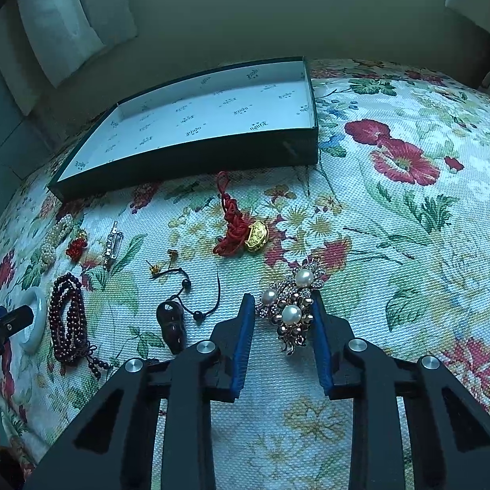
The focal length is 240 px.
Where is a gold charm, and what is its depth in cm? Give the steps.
Location: (258, 236)
Edges: (252, 251), (261, 221)
Span in pixels = √((261 − 252)² + (251 − 221)²) = 31 px
Actual span ≈ 2.0 cm
Distance from the camera = focal length × actual span / span in pixels = 240 × 2.0 / 31 = 15.5 cm
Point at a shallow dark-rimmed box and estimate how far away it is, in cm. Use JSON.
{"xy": [251, 115], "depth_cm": 24.2}
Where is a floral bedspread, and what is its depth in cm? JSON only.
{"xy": [449, 229], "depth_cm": 14.1}
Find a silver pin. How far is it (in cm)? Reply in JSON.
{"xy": [115, 238], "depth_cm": 16.4}
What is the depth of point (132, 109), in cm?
31.8
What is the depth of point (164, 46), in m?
0.393
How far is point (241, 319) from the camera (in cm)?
9.4
